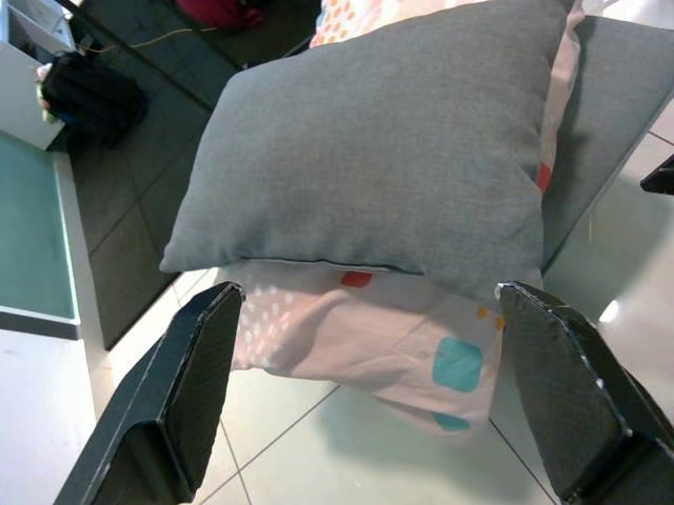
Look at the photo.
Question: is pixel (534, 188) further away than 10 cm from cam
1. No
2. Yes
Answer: 2.

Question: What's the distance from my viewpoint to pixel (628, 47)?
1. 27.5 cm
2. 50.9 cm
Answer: 2.

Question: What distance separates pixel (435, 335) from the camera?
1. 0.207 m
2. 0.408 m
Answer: 2.

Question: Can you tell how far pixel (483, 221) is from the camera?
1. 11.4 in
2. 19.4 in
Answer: 1.

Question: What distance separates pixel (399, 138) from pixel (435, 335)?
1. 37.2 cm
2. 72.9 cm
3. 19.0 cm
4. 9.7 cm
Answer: 3.

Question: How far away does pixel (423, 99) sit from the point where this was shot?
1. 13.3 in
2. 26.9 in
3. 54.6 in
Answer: 1.

